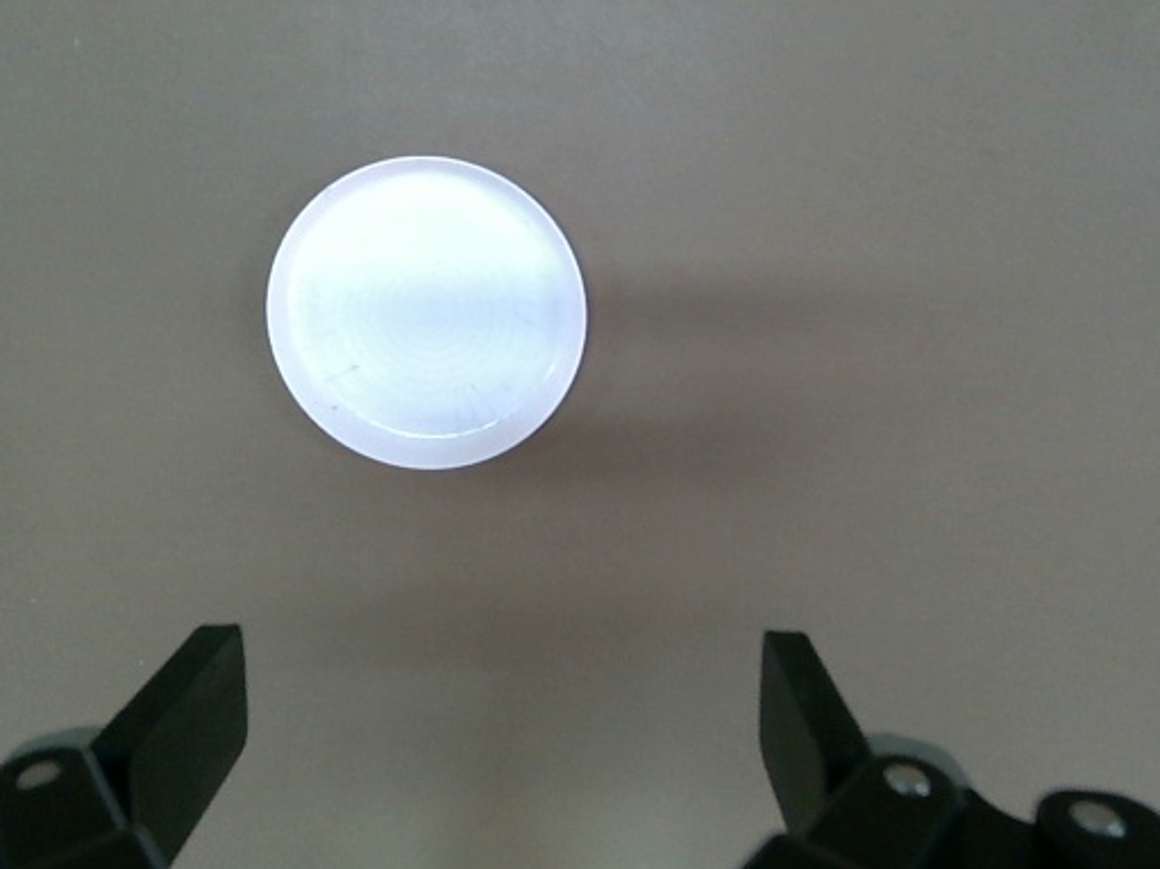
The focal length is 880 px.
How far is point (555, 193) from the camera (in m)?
0.512
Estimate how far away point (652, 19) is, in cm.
49.4
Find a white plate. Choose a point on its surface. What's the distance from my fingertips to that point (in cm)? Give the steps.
Where the fingertips would meet: at (510, 652), depth ≈ 16.4 cm
White plate: at (423, 305), depth ≈ 52.1 cm
Ahead = object depth − fingertip depth = 52.1 − 16.4 = 35.7 cm
Right of the fingertips ≈ -7.5 cm
Down from the fingertips ≈ -7.6 cm
Distance = √(ahead² + right² + down²) = √(35.7² + (-7.5)² + (-7.6)²) = 37.3 cm
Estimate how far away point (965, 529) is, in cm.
55.5
